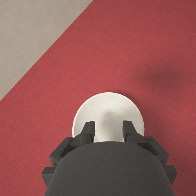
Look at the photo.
Prompt: camera to point <167, 79> distance pls
Report lengths in centimetres.
Response: 17.6 cm.

Prompt: What's the camera depth reading for point <183, 108> in centimetres?
Response: 15.4 cm.

Prompt: Tell me how far into the scene the bowl at <108, 116> sits, measured from the camera. Report lengths in centimetres.
Response: 18.1 cm.

Prompt: What distance separates point <71, 93> from point <182, 53> in centimetres?
Response: 22.7 cm.

Prompt: Of point <25, 96> and point <191, 60>, which sits deeper in the scene?
Response: Point <25, 96>.

